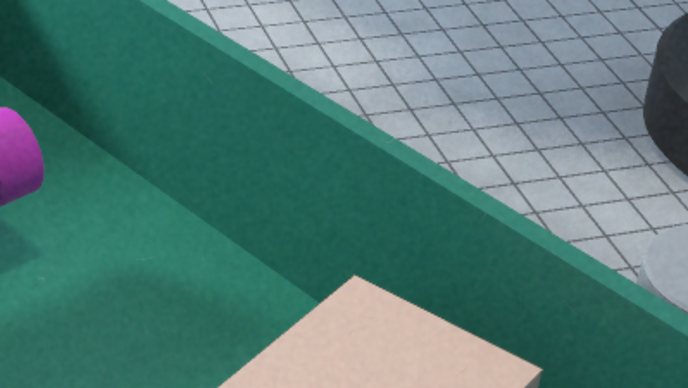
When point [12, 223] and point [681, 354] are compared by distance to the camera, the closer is point [681, 354].
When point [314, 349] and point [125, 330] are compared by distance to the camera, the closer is point [314, 349].
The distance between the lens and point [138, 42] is 566 millimeters.
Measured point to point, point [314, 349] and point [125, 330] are 102 millimeters apart.
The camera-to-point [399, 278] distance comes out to 511 millimeters.
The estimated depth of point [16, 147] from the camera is 519 millimeters.
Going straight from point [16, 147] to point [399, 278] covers 130 millimeters.
